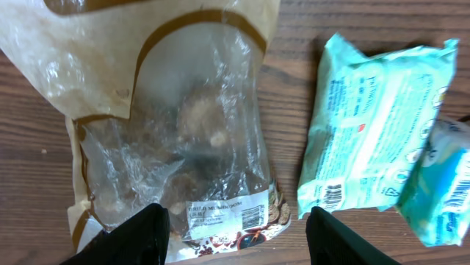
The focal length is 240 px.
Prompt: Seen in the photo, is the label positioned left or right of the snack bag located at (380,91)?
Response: left

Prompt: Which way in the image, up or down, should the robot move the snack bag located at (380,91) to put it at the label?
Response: down

